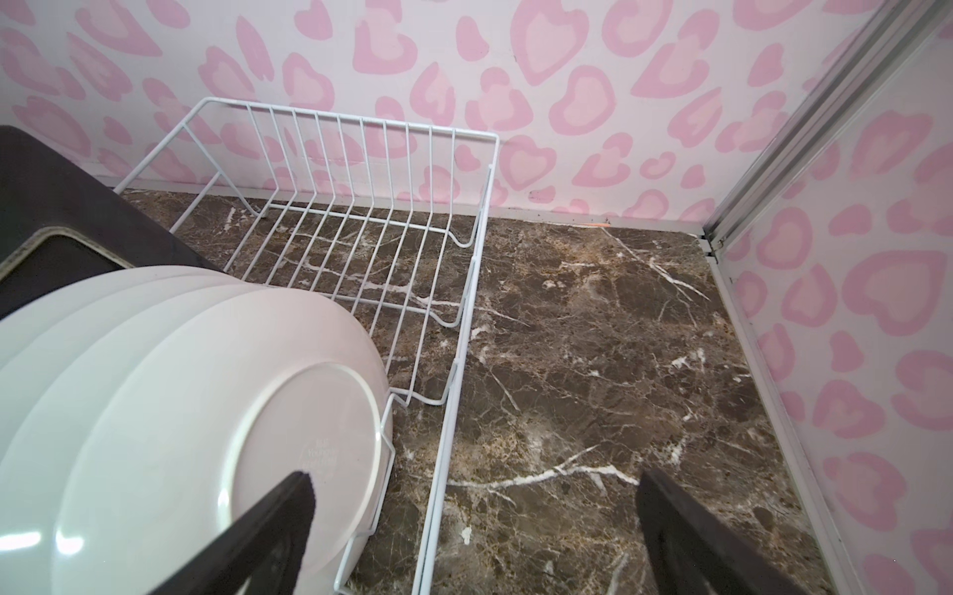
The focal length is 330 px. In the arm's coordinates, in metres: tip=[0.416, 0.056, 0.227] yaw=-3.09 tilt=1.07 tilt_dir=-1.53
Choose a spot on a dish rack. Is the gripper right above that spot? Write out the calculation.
Dish rack: at (332, 213)
Where the gripper would land: (464, 527)
Error right in the picture ≈ -0.186 m
Error up in the picture ≈ 0.328 m
Picture right, in the arm's axes = (cos(yaw), sin(yaw)) = (cos(-3.09), sin(-3.09)) = (-0.999, -0.052)
Picture up, in the arm's axes = (-sin(yaw), cos(yaw)) = (0.052, -0.999)
Move = error right × picture right + error up × picture up = -0.186 × (-0.999, -0.052) + 0.328 × (0.052, -0.999) = (0.203, -0.318) m
New position = tip + move = (0.416, 0.056) + (0.203, -0.318) = (0.619, -0.262) m
Length of the move = √(0.203² + (-0.318)²) = 0.377 m
Lined up (within 0.02 m)? 0.377 ≥ 0.02, so no
